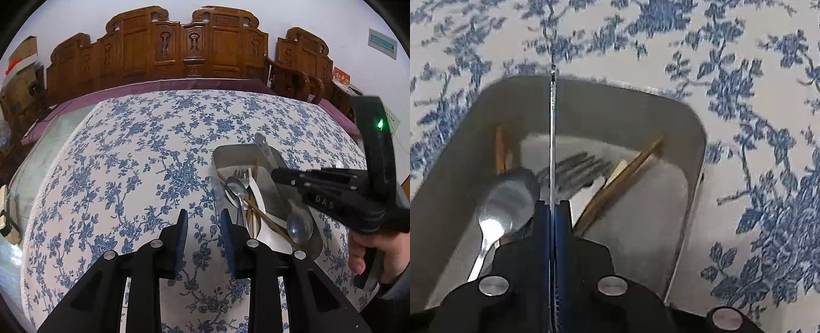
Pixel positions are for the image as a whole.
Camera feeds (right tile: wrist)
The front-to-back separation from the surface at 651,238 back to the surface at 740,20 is 95 millimeters.
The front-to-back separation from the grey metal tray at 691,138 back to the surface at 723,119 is 54 millimeters.
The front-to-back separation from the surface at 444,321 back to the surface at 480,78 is 207 millimeters.
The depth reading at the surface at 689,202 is 201 millimeters.
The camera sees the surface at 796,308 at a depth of 168 millimeters.
